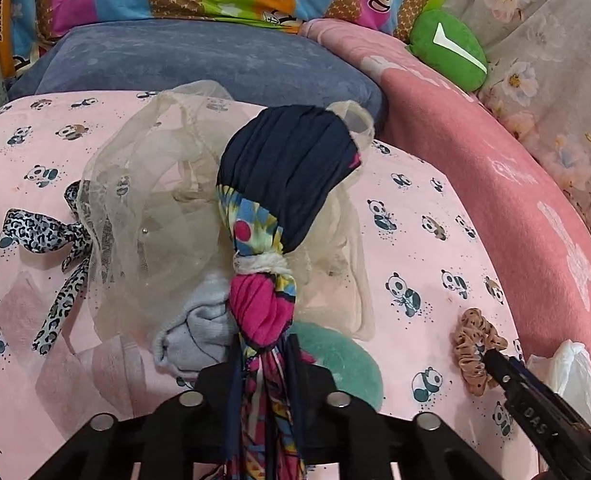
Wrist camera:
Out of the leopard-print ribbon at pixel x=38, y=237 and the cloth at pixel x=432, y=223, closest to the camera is the leopard-print ribbon.
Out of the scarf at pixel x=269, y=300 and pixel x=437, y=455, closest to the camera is pixel x=437, y=455.
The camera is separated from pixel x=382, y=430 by 6 cm.
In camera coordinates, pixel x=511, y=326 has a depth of 25 cm.
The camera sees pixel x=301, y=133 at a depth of 11 cm.
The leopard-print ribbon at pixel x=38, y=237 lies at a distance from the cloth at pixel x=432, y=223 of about 34 cm.
